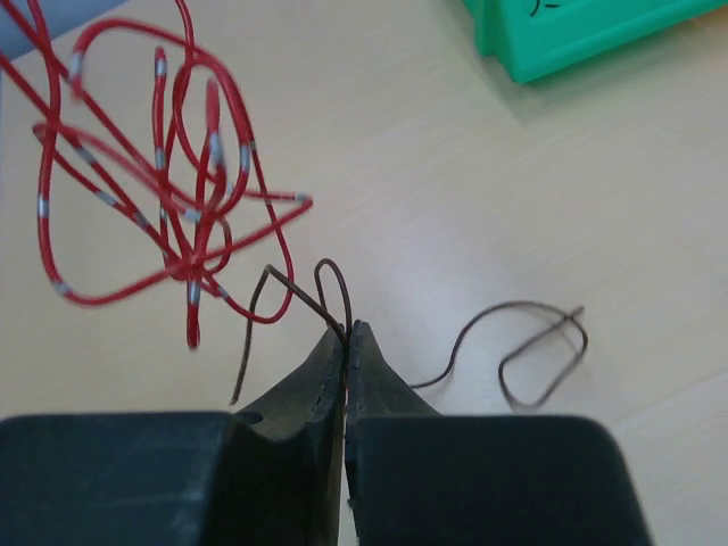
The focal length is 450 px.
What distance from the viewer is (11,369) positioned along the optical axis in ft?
0.897

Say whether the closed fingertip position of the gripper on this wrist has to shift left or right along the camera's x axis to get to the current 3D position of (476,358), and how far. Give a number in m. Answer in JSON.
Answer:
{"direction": "right", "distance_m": 0.056}

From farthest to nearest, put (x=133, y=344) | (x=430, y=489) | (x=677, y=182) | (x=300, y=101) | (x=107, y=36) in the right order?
1. (x=107, y=36)
2. (x=300, y=101)
3. (x=133, y=344)
4. (x=677, y=182)
5. (x=430, y=489)

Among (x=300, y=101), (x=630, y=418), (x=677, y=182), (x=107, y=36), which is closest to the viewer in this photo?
(x=630, y=418)

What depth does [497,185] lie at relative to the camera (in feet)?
0.804

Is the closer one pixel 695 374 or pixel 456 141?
pixel 695 374

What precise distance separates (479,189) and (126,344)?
0.723ft

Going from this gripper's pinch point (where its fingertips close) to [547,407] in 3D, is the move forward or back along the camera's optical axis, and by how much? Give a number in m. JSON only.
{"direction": "forward", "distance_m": 0.043}

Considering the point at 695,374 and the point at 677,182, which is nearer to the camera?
the point at 695,374

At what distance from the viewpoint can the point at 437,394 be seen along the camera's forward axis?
0.206 m

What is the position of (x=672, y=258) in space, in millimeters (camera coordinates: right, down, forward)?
(142, -8, 206)

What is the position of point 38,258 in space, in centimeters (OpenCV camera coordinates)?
(-22.9, -1.2, 30.9)

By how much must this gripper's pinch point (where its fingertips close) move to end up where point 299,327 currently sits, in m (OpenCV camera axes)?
(-0.030, 0.008, 0.088)

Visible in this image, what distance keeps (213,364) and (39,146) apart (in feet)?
0.898

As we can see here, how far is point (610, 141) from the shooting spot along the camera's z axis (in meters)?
0.240

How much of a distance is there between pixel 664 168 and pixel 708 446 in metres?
0.133

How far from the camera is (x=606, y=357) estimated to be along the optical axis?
0.195 m

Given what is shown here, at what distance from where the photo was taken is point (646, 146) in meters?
0.234

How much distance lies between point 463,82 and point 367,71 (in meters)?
0.068

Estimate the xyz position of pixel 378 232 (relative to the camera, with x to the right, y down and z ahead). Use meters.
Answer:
(0.007, -0.024, 0.250)

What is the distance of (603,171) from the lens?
9.20 inches

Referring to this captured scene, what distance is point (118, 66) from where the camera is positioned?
38.8 centimetres

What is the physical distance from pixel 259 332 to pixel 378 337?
0.215ft

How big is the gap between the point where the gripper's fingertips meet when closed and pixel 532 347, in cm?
9.9

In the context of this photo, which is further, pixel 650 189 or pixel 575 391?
pixel 650 189

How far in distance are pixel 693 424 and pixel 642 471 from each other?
2.8 centimetres

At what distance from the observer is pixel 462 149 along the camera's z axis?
261 mm
